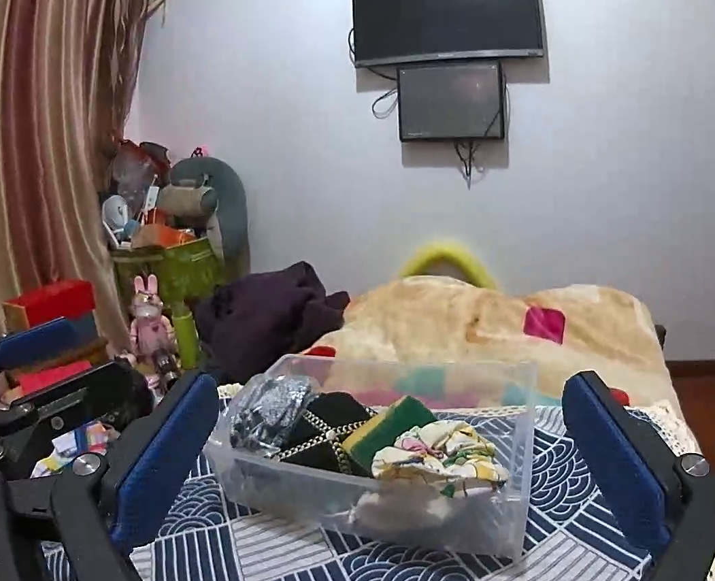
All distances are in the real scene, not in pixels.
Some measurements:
Euclidean pixel (x=369, y=137)–pixel (x=557, y=409): 146.7 centimetres
farther one between pixel (x=151, y=124) and pixel (x=557, y=409): pixel (x=151, y=124)
d(pixel (x=226, y=520), pixel (x=507, y=247)): 148.2 centimetres
measured depth of pixel (x=226, y=520): 31.3 centimetres
